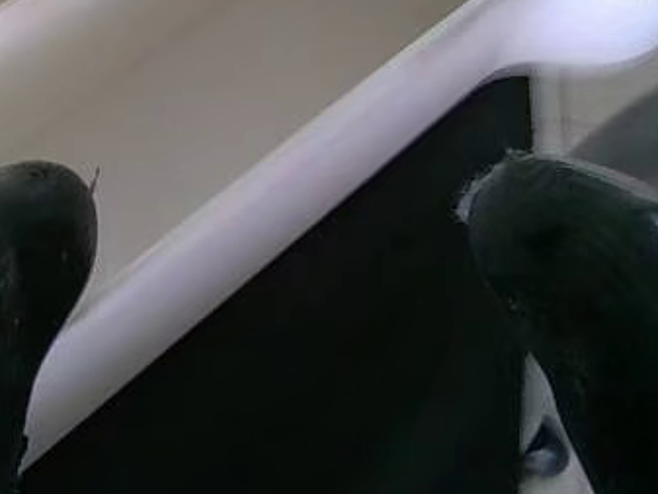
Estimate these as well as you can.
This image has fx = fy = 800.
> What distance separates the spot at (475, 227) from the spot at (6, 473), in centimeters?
~6.1 centimeters
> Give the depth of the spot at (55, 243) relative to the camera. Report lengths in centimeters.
It's roughly 8.2 centimeters from the lens.
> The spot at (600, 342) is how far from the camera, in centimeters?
That's 7.8 centimeters.
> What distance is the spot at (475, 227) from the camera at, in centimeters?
10.2 centimeters, roughly.
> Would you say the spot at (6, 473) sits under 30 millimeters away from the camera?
No.
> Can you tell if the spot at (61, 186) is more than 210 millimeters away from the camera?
No.
